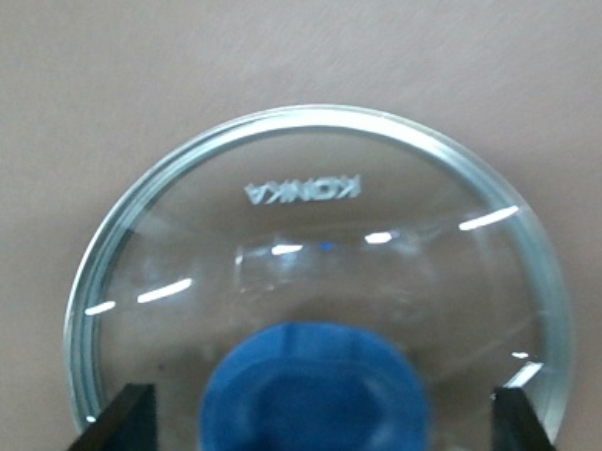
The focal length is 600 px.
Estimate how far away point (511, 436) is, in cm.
12.7
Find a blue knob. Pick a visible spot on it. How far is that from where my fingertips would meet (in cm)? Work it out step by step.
Where the fingertips would meet: pixel (326, 399), depth: about 16.4 cm
Blue knob: pixel (317, 422), depth: about 17.7 cm
Ahead = object depth - fingertip depth = 17.7 - 16.4 = 1.3 cm
Right of the fingertips: about -0.4 cm
Down from the fingertips: about 1.2 cm
Total distance = sqrt(ahead^2 + right^2 + down^2) = sqrt(1.3^2 + (-0.4)^2 + 1.2^2) = 1.8 cm
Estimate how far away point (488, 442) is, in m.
0.215
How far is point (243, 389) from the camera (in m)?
0.180
